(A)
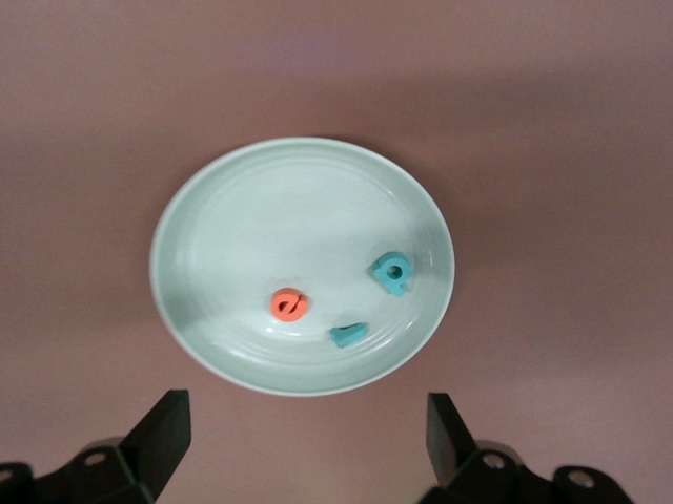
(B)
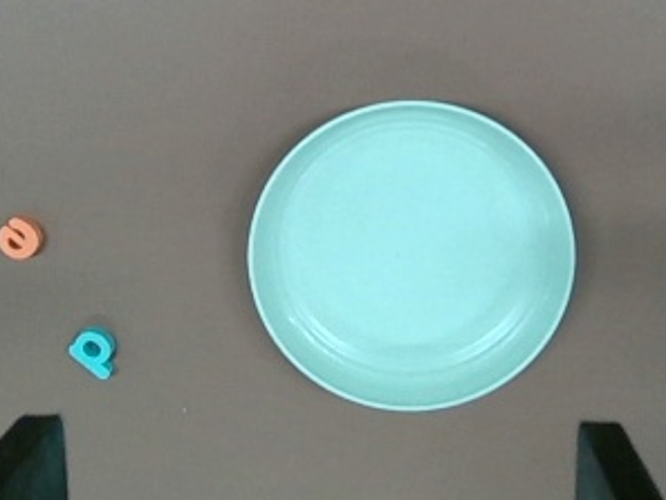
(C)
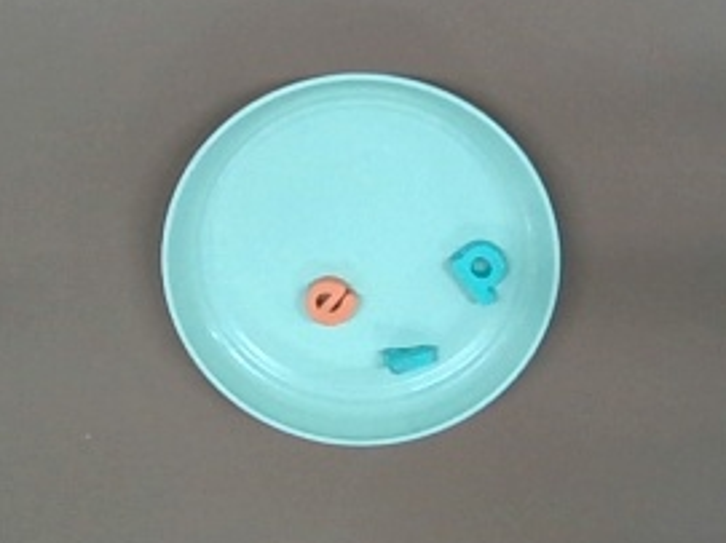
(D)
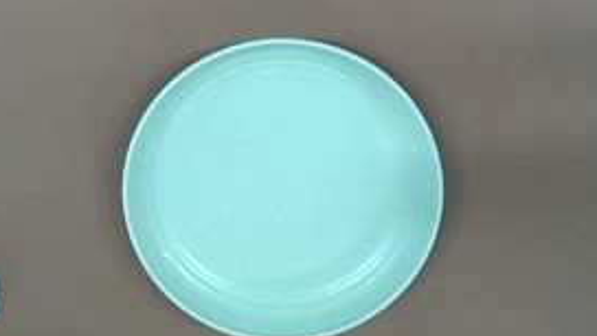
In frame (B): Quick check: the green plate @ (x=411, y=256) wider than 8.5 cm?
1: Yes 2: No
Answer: 1
